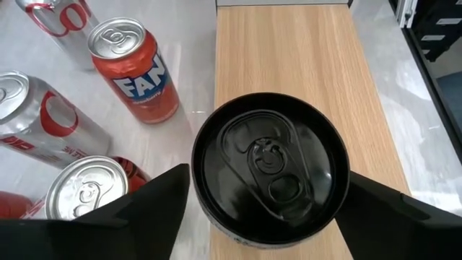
1. If air were blown at the silver-topped can @ (x=90, y=184) from the photo's middle outward, which way would the silver-topped can @ (x=90, y=184) be pushed, right or left?
left
2. With zero at the image's left edge, would a horizontal ruler reading at the Diet Coke can @ (x=48, y=131) exceed one at the black can @ (x=271, y=166)?
no
3. Turn this photo 90° to the right: does the silver-topped can @ (x=90, y=184) end up below or above the black can @ (x=271, y=166)?
above
4. If a cover slid in from the right edge of the image, would the red can @ (x=128, y=63) be hidden after or before the Diet Coke can @ (x=48, y=131)?
before
5. Relative to the black can @ (x=271, y=166), does the red can @ (x=128, y=63) belong to the background or the foreground of the shot?
the background
